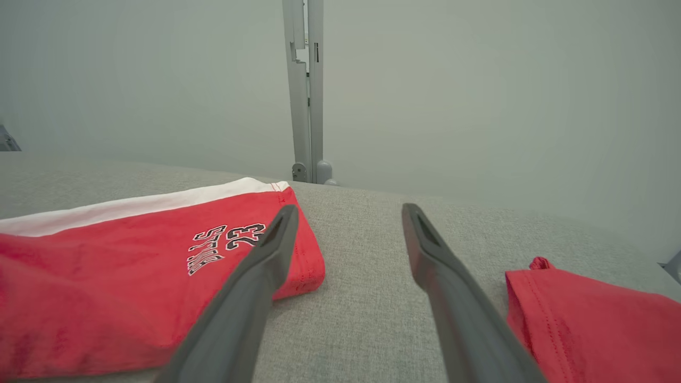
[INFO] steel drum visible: No.
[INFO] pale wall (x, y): x=505, y=96
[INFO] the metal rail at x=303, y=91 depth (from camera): 57.5 centimetres.
